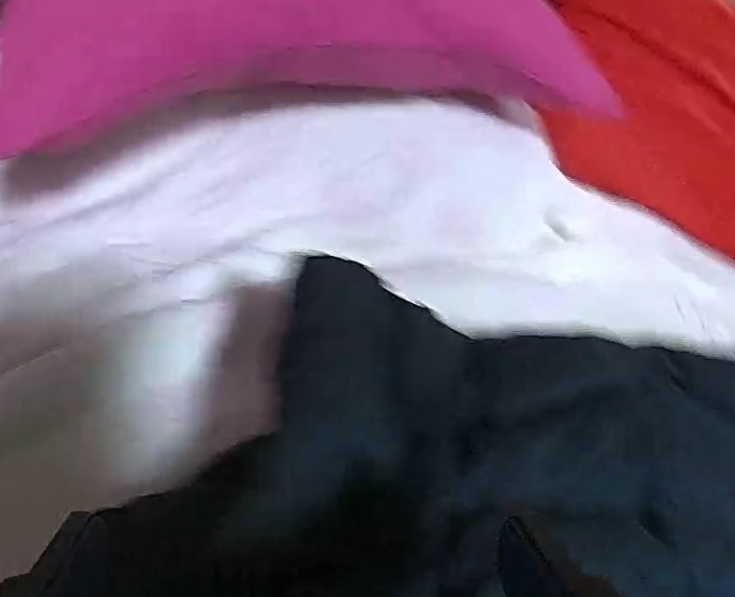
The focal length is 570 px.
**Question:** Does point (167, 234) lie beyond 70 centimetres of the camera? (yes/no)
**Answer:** No

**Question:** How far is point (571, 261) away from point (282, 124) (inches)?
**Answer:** 9.1 inches

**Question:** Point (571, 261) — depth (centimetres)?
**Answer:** 41.3 centimetres

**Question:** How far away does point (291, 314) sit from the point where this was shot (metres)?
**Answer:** 0.205 metres

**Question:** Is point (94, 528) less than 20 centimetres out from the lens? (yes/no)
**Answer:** Yes

